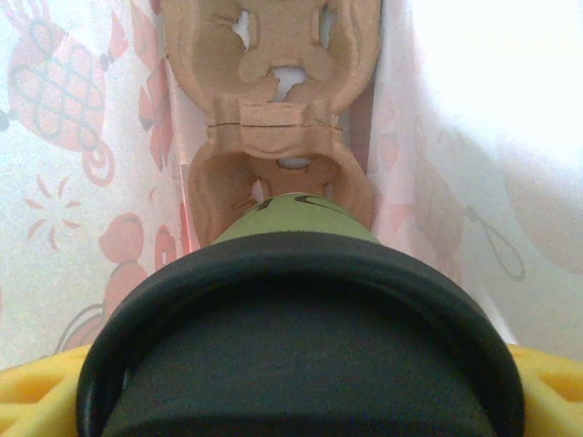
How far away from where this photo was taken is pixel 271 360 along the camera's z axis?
49 mm

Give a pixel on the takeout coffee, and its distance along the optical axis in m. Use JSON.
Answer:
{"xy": [296, 356], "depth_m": 0.049}

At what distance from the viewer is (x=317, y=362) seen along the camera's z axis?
4.9 centimetres

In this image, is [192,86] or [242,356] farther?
[192,86]

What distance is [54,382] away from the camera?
6.9 centimetres

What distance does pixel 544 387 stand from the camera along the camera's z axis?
0.063m

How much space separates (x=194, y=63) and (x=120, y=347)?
12.5cm

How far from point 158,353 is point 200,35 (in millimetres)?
136

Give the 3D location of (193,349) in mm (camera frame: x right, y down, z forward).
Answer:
(-15, 19, 54)

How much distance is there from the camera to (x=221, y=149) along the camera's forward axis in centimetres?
16.1

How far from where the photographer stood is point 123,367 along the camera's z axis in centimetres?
6.6

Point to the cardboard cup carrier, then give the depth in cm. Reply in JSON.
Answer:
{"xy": [274, 119], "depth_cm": 15.6}

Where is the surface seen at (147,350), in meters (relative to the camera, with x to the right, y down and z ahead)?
(-0.026, 0.023, 0.062)

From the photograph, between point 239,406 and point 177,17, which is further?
point 177,17

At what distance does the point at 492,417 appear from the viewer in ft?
0.224

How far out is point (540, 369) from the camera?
70 millimetres

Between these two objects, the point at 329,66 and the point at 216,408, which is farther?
the point at 329,66

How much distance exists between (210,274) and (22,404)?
4.1 centimetres

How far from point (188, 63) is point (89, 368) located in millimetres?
126
